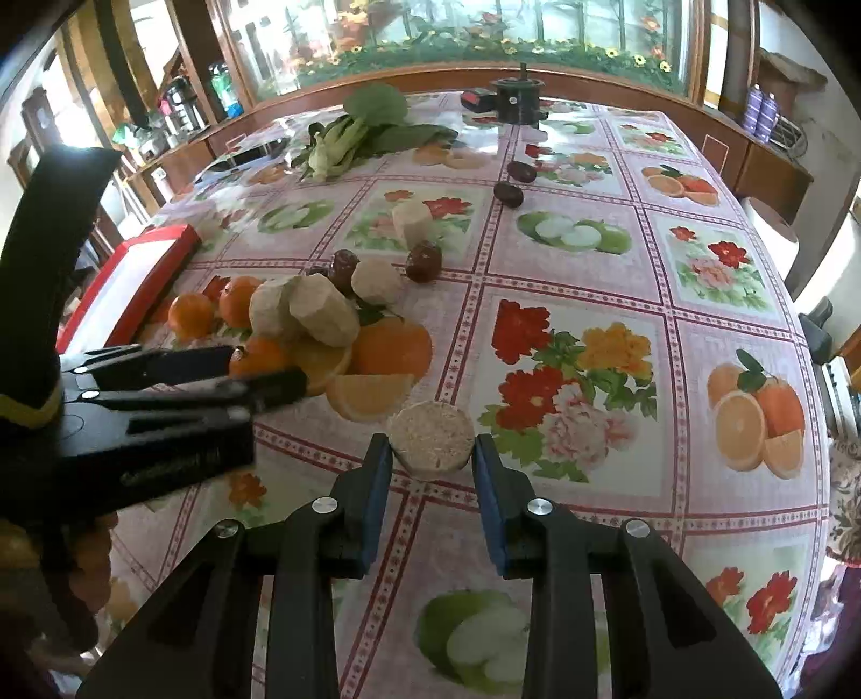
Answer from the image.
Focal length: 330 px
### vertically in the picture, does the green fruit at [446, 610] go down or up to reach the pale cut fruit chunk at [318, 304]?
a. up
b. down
a

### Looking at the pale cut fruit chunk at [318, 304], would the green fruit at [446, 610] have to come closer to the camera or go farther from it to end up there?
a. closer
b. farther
b

